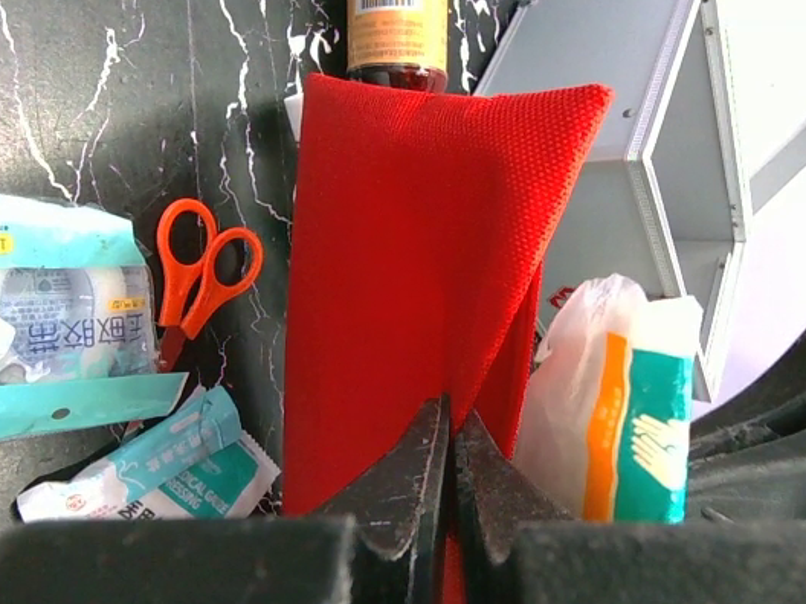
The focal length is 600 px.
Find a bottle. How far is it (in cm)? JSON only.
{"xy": [396, 8], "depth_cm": 24.3}
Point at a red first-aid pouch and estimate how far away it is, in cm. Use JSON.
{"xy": [432, 195], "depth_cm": 13.9}
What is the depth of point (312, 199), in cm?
17.2
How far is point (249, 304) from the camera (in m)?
0.241
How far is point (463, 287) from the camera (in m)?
0.131
